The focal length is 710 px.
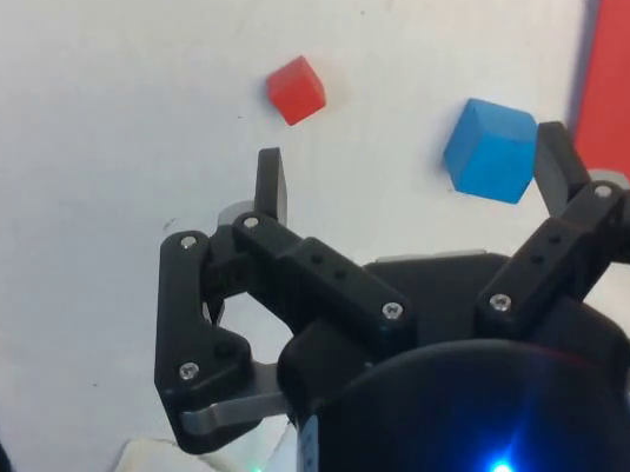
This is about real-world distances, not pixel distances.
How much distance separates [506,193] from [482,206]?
0.071 meters

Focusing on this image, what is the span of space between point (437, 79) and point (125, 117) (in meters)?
0.224

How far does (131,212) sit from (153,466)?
334 millimetres

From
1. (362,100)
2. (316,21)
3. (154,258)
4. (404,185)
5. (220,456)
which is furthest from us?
(220,456)

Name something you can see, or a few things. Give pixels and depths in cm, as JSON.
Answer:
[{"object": "large blue block", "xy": [491, 151], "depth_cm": 48.2}]

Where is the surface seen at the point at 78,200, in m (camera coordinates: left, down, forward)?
(0.185, -0.028, 0.562)

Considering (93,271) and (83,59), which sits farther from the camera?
(93,271)

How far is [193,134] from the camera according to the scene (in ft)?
1.733

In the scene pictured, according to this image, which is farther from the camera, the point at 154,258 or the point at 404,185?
the point at 154,258

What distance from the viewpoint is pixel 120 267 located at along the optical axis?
604 millimetres

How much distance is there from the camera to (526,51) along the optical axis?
0.496m

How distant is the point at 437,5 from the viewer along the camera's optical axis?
0.475 meters

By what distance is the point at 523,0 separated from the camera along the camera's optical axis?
475 millimetres

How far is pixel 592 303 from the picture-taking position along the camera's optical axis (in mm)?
645

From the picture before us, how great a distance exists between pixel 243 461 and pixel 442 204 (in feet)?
1.227

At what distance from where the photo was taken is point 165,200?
56.3 centimetres

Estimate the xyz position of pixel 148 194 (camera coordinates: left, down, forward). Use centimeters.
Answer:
(13.0, -3.2, 56.0)

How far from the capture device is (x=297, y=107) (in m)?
0.485
